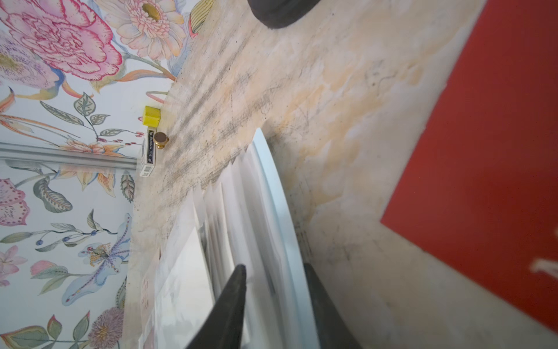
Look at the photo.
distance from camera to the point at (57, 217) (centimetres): 53.3
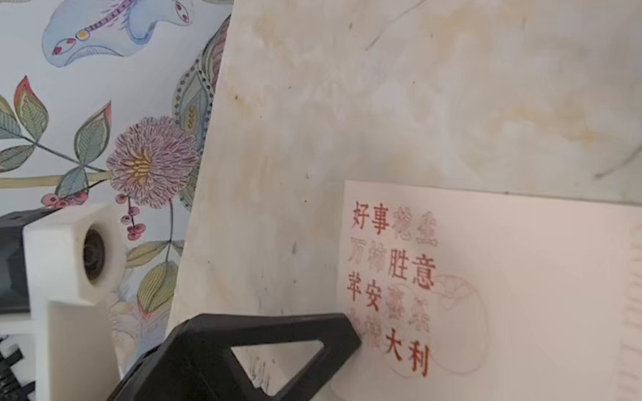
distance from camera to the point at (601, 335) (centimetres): 13.4
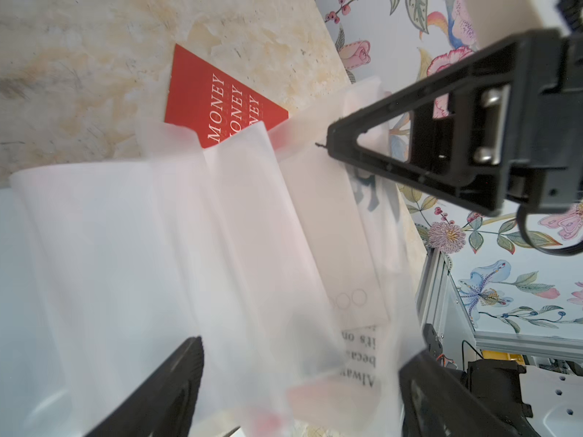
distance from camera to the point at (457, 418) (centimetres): 6.0
